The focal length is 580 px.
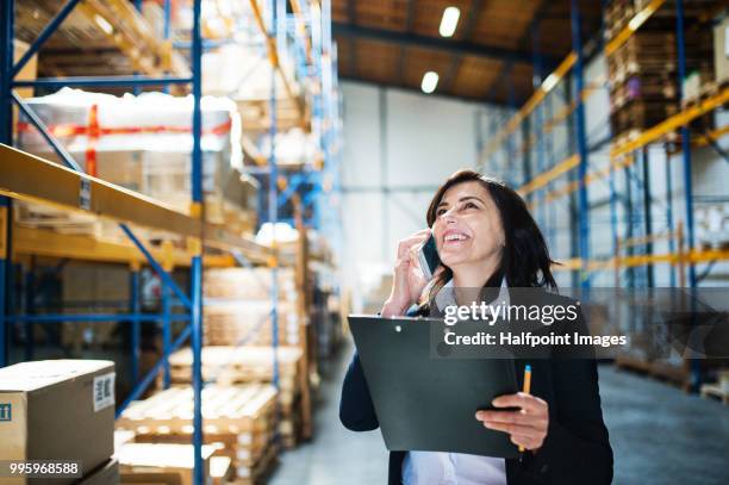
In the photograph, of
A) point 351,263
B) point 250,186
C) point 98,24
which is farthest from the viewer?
point 351,263

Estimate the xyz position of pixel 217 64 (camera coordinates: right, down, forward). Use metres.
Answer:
(-1.58, -1.91, 6.24)

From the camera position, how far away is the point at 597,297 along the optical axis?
40.0ft

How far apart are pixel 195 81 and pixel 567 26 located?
13.9 metres

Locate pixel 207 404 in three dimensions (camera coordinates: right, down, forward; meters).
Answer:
(-1.31, 1.35, 4.85)

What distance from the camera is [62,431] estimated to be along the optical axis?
201 centimetres

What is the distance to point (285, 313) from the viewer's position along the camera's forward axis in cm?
707

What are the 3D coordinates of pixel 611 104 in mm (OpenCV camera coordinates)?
(4474, -2501, 10500)

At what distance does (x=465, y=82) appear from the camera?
19750 millimetres

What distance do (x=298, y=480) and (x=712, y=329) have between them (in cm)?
458

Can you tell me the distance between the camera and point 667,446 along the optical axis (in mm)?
5938

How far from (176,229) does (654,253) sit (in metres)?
12.9

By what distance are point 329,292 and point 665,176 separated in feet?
26.8

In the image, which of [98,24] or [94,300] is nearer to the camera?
[98,24]

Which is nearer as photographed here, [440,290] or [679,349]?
[440,290]

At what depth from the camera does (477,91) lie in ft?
67.2

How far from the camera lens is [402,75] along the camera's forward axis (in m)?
20.5

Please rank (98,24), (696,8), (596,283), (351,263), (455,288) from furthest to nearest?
1. (351,263)
2. (596,283)
3. (696,8)
4. (98,24)
5. (455,288)

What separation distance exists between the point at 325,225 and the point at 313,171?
6404 millimetres

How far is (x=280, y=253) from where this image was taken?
834 cm

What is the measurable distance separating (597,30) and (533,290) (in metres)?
15.2

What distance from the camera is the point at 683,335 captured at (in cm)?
707

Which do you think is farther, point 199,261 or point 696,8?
point 696,8
